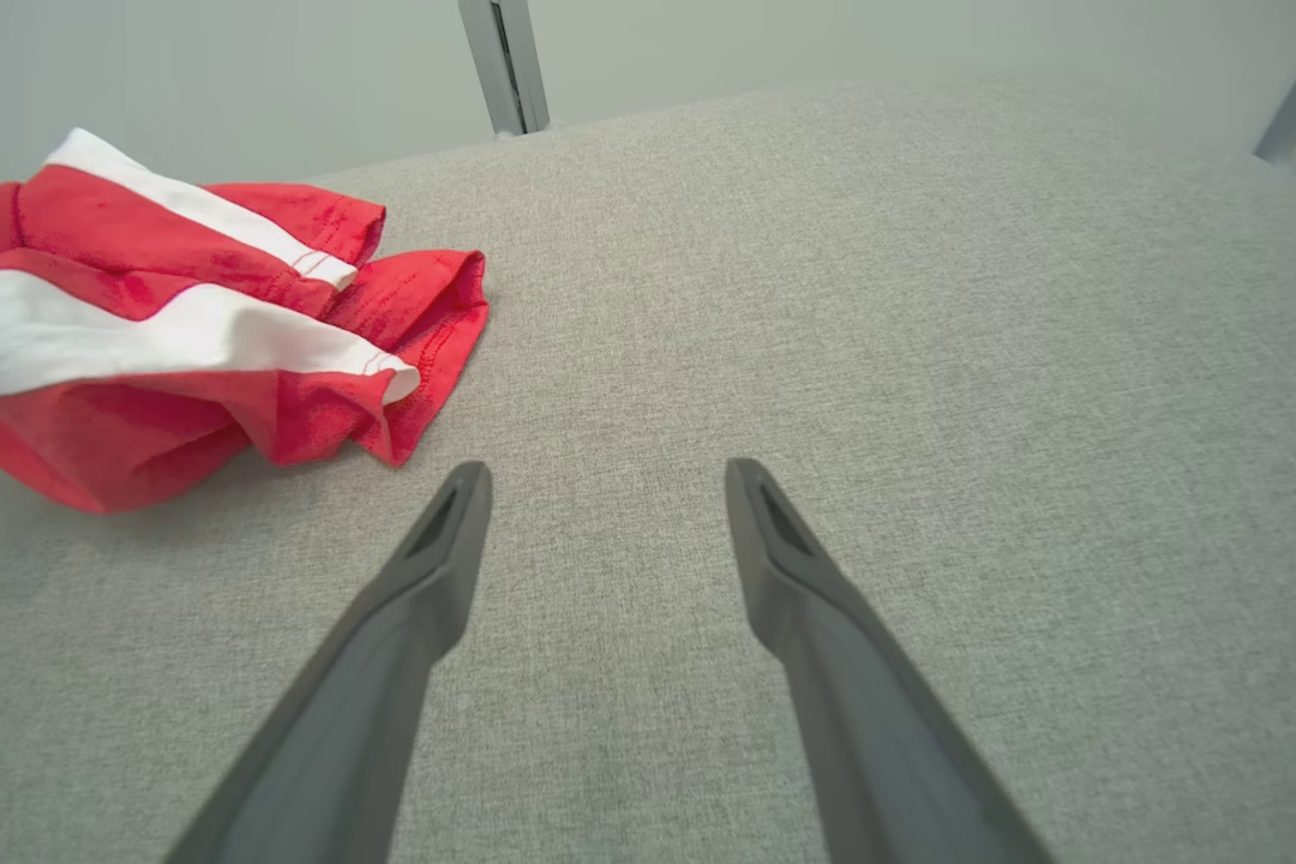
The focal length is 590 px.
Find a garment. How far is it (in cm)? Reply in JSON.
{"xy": [161, 322], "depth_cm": 18.3}
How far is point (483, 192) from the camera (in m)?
0.352
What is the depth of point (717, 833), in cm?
14.9
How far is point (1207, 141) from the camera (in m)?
0.290
